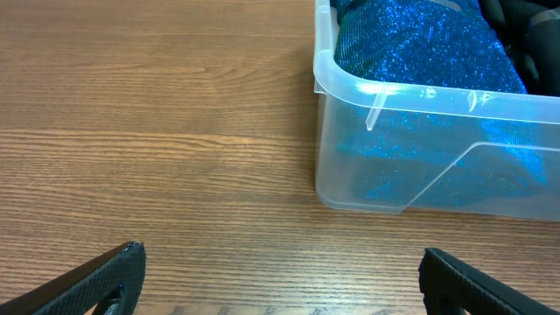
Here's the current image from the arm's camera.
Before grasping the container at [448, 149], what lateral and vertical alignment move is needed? 10.1 centimetres right / 0.2 centimetres up.
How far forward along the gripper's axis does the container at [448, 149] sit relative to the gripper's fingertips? About 8.5 centimetres.
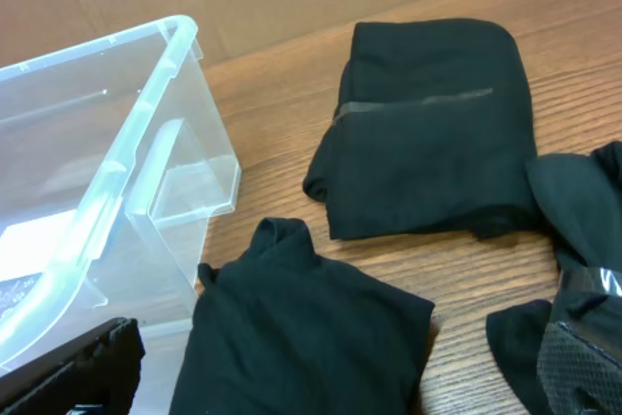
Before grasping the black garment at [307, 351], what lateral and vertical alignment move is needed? 1.6 centimetres left / 8.6 centimetres down.
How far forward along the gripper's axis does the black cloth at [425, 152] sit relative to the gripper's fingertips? About 20.6 centimetres.
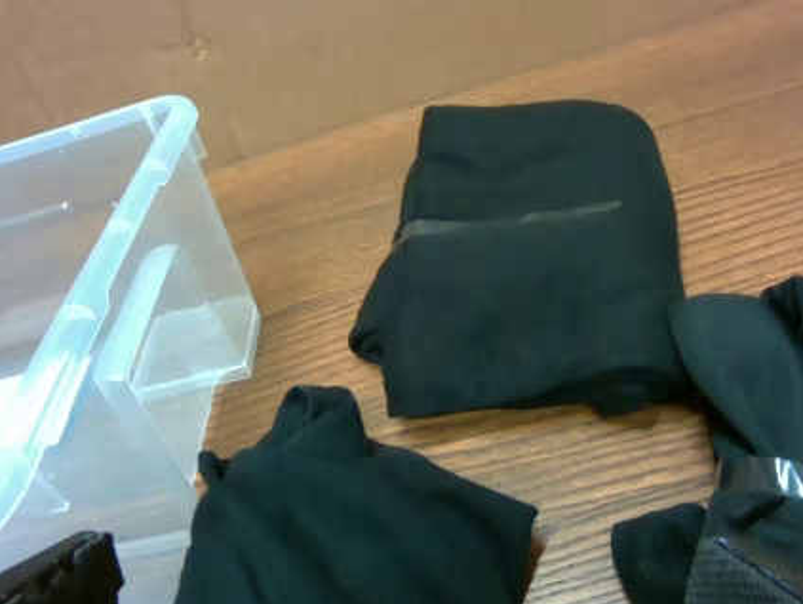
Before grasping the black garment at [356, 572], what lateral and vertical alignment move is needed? 1.6 centimetres left / 8.4 centimetres down.
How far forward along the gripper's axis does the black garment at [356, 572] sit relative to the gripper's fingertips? About 8.3 centimetres.
